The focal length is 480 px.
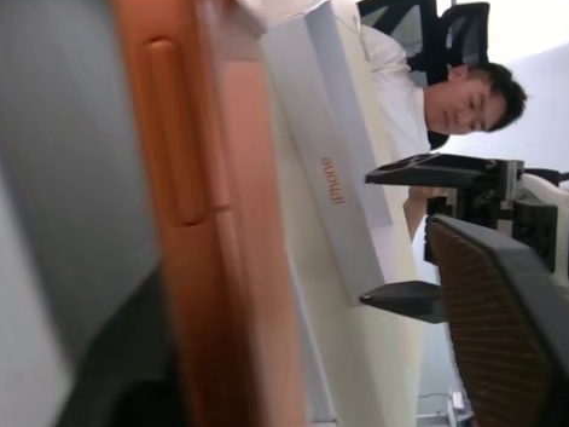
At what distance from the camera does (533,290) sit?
6.8cm

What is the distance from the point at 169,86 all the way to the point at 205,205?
0.015 m

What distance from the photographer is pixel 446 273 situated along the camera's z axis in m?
0.097

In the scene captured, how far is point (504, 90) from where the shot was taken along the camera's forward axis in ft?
3.589

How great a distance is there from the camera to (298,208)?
28.4 centimetres

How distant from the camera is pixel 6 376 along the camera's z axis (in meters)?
0.083

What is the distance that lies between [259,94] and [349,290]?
0.875ft

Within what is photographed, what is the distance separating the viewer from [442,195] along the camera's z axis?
0.276 m

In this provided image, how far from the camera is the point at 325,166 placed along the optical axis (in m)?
0.327

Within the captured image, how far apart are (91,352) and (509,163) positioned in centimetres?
22.4

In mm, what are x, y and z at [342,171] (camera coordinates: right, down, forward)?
(41, -30, 339)

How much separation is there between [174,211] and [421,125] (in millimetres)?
1147

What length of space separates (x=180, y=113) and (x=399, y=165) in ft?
0.641

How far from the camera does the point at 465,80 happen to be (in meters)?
1.114

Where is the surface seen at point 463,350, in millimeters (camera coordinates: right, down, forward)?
(32, 24, 86)

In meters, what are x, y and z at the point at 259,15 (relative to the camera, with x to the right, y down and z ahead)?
(-0.005, -0.040, 0.094)

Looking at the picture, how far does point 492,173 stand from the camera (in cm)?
23.9

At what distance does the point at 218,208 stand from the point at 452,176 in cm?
20.0
